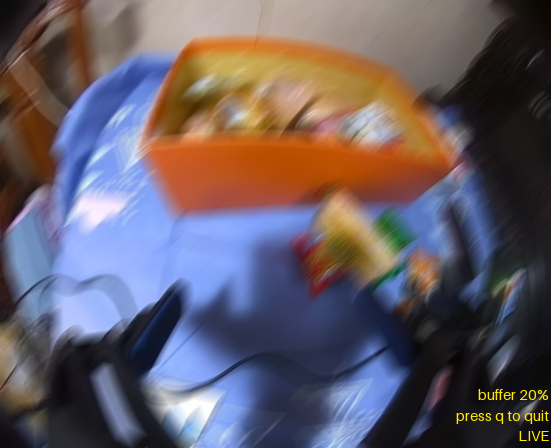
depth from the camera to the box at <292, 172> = 17.5 centimeters
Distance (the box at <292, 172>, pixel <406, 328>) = 14.5 centimeters
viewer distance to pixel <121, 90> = 26.7 centimeters
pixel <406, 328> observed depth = 6.4 centimeters
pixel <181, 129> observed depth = 20.2 centimeters
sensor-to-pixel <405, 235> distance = 22.5 centimeters
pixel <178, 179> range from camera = 16.0 centimeters
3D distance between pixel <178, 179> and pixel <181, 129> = 8.5 centimeters
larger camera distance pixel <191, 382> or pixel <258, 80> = pixel <258, 80>
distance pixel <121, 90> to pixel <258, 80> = 27.6 centimeters
